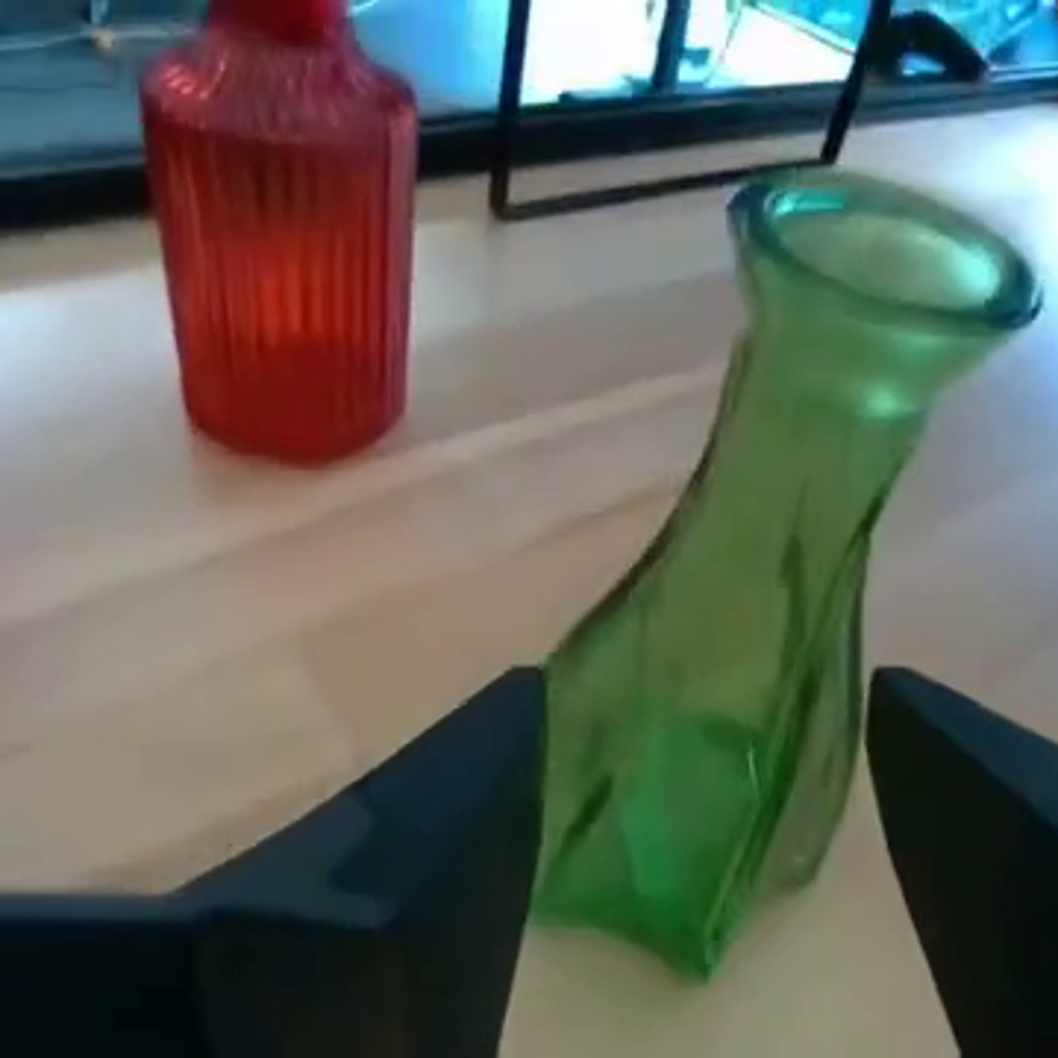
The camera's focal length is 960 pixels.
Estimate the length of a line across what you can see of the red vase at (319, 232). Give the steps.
Actual span ≈ 5.4 cm
Endpoints: (163, 232), (409, 232)
Span in the image = 409 - 163 = 246 px
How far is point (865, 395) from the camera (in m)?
0.103
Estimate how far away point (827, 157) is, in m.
0.484
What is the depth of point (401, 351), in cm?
25.2
